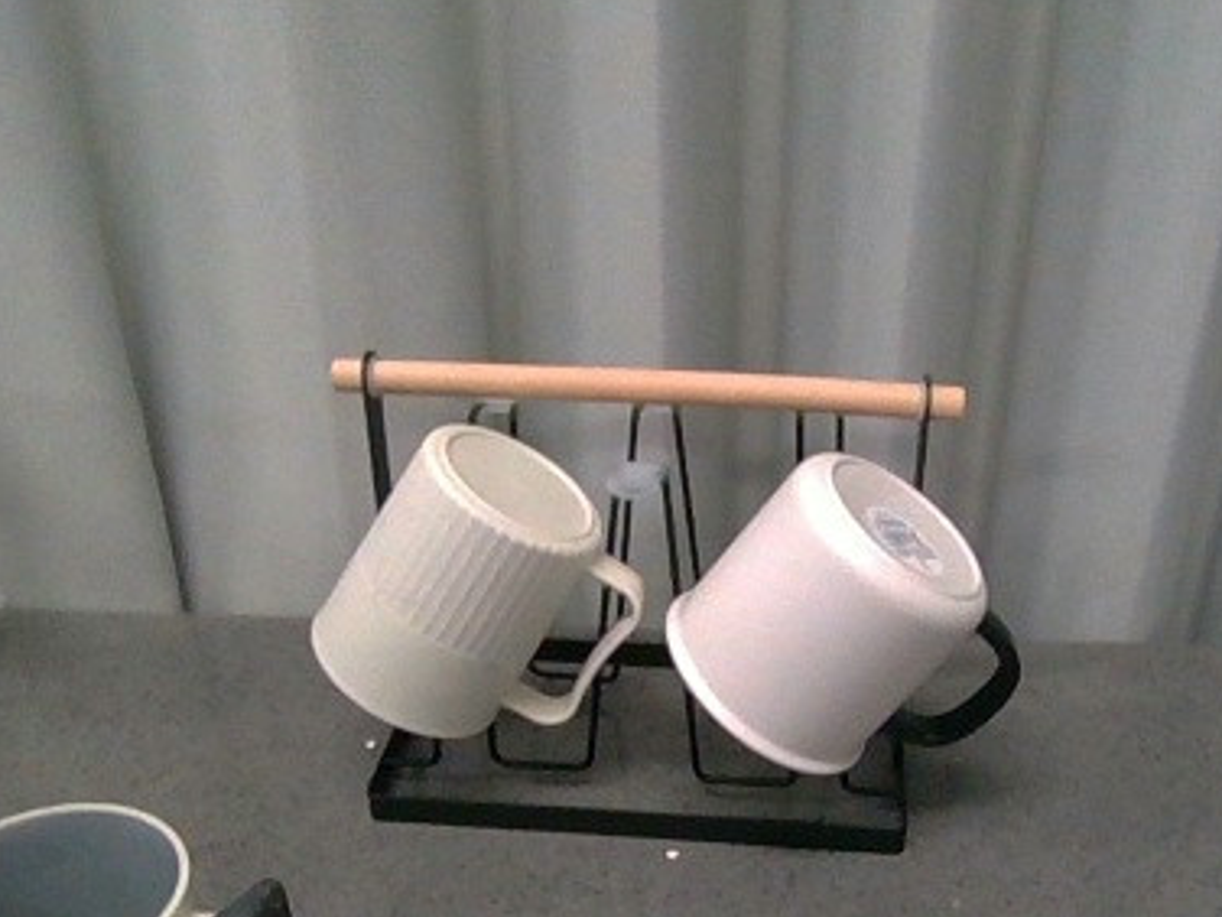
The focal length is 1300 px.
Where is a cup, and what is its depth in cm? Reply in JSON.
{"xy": [453, 590], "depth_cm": 46.5}
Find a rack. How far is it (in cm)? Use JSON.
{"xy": [671, 778], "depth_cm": 57.3}
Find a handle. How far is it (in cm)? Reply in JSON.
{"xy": [924, 730], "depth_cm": 51.8}
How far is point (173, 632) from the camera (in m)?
0.683
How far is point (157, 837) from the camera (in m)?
0.392
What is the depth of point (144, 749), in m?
0.594
